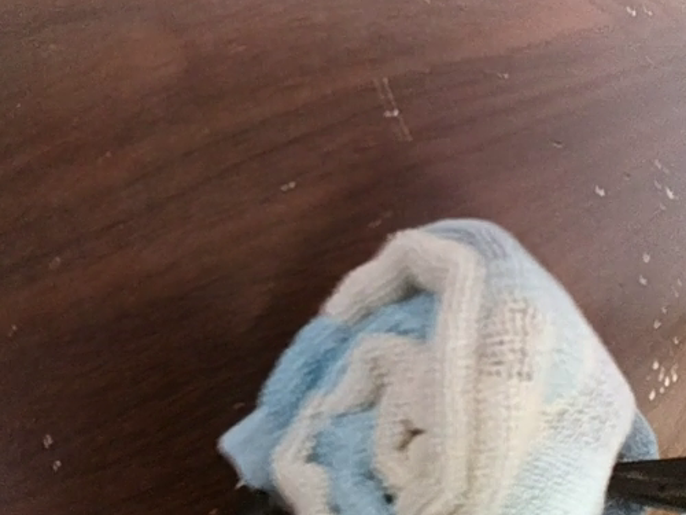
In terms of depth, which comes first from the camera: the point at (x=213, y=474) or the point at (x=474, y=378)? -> point at (x=474, y=378)
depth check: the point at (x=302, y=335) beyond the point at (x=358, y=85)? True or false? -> false
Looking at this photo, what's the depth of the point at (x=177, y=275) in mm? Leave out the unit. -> 94
